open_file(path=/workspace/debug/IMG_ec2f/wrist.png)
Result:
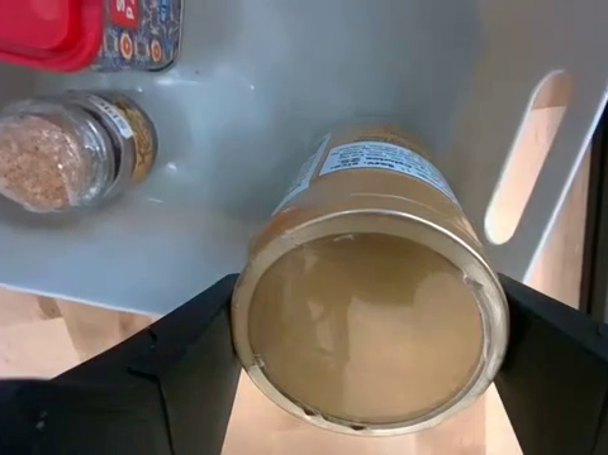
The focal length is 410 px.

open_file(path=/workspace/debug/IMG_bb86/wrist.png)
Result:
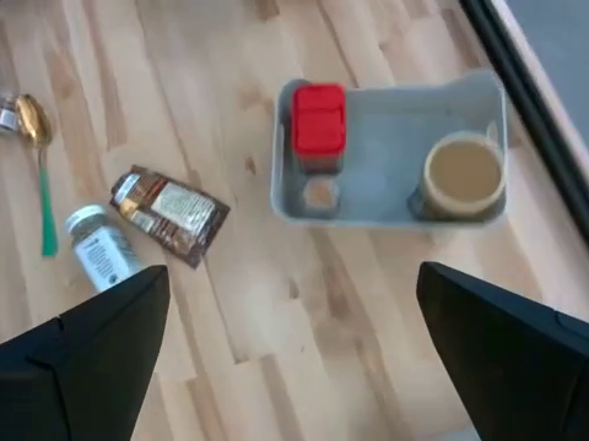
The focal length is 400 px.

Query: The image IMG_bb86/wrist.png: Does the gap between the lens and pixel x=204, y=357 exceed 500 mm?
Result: no
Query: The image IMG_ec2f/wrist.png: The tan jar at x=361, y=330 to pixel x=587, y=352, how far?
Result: 41 mm
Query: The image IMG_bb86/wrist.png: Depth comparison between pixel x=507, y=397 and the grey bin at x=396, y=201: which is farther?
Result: the grey bin at x=396, y=201
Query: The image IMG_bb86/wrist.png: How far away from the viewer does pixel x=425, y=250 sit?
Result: 413 mm
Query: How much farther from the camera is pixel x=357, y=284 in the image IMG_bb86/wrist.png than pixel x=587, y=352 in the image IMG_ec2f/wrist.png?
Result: 353 mm
